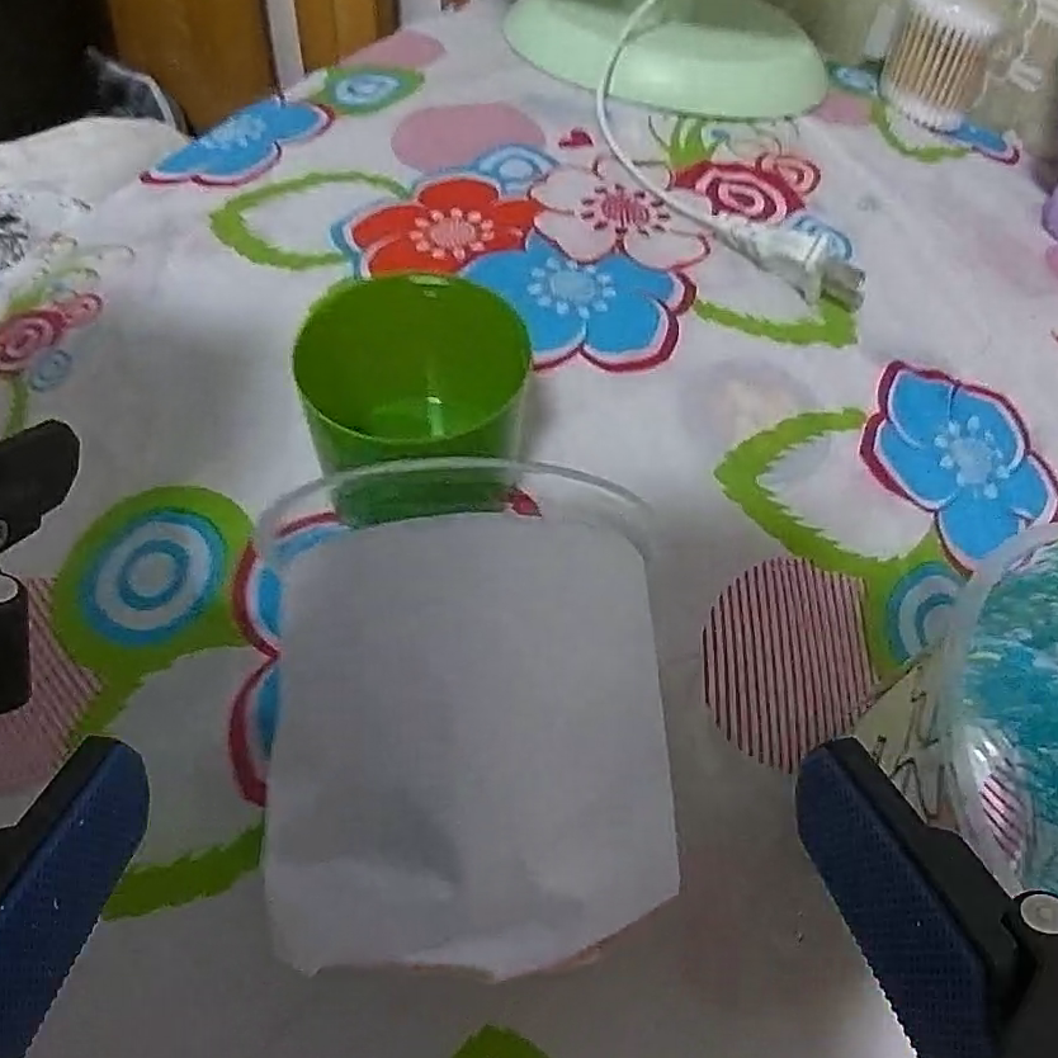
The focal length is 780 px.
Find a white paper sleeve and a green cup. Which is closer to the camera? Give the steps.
White paper sleeve: at (471, 737), depth ~ 10.4 cm
Green cup: at (414, 401), depth ~ 20.4 cm
Compare the depths: 10.4 < 20.4
Closer: white paper sleeve
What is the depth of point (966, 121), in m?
0.347
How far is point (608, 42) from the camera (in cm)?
31.4
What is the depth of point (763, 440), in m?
0.213
